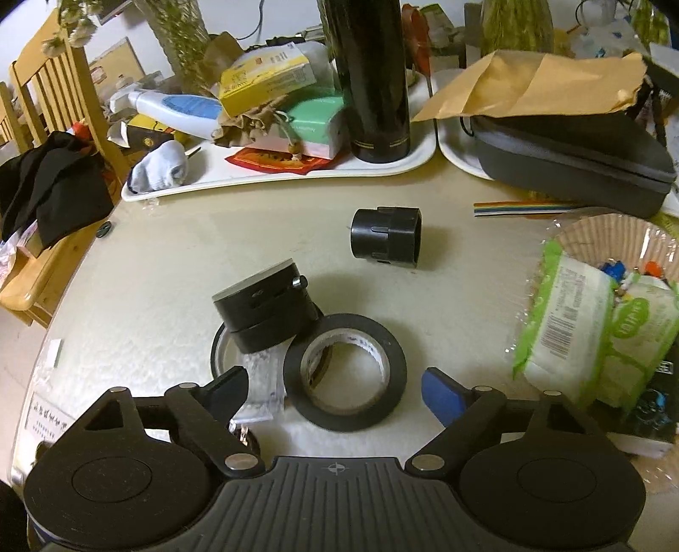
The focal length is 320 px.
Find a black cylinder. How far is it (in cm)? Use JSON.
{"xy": [265, 310], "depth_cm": 18.4}
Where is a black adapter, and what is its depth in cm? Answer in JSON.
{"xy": [386, 240], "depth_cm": 21.4}
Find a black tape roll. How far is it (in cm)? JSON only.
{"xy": [382, 339], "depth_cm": 18.9}
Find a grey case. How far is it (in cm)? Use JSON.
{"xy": [572, 157], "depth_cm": 17.5}
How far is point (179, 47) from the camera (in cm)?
32.6
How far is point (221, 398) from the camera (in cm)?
11.3
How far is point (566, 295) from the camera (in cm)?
16.0
